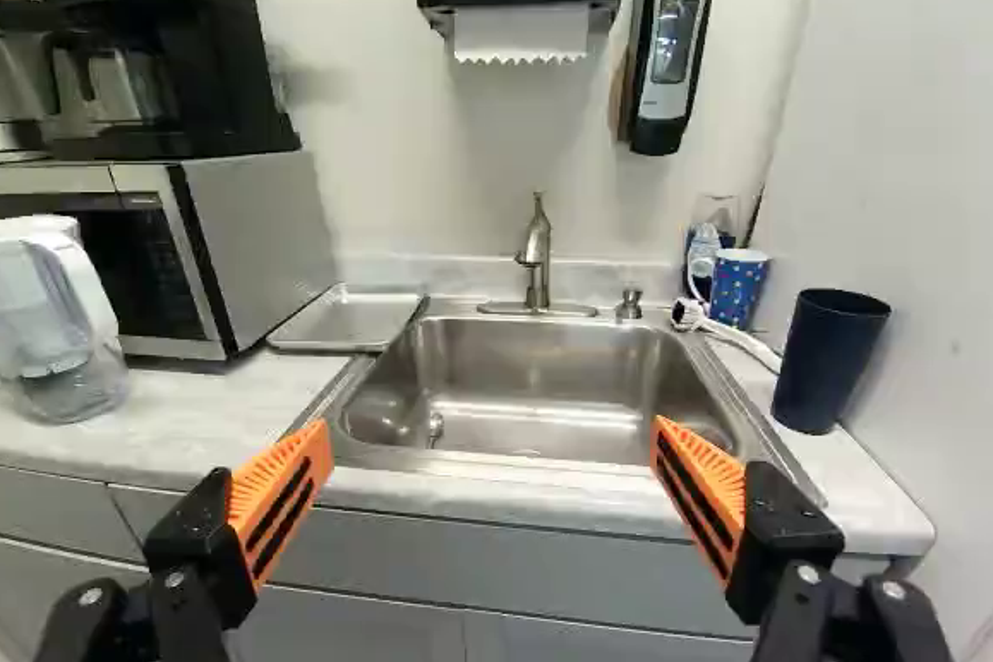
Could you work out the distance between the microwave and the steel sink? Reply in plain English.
The real-world distance between the microwave and the steel sink is approximately 600 mm.

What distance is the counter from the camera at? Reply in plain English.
The range from the camera to the counter is 551 mm.

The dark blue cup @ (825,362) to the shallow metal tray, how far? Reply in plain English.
The dark blue cup @ (825,362) and the shallow metal tray are 776 mm apart.

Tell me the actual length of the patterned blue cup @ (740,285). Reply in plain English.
The true length of the patterned blue cup @ (740,285), not its pixel size, is 139 mm.

